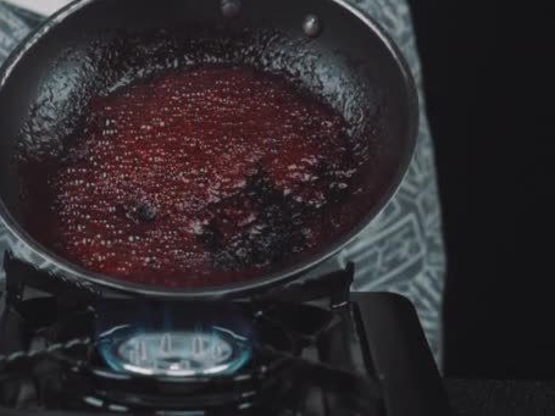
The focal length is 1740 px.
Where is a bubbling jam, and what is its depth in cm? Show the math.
Location: (195, 179)
Edges: (25, 206), (354, 153)
Size in pixels = sqrt((354 - 25)**2 + (206 - 153)**2) = 333 px
Real size ~ 20.1 cm
Distance = focal length * real size / size in pixels = 1740 * 20.1 / 333 = 105.0 cm
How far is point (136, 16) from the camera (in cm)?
112.2
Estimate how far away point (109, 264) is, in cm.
101.7
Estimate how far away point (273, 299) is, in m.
1.06
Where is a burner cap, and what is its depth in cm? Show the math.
Location: (176, 340)
Edges: (96, 340), (251, 340)
Size in pixels = 251 - 96 = 155 px
Real size ~ 9.1 cm
Distance = focal length * real size / size in pixels = 1740 * 9.1 / 155 = 102.2 cm
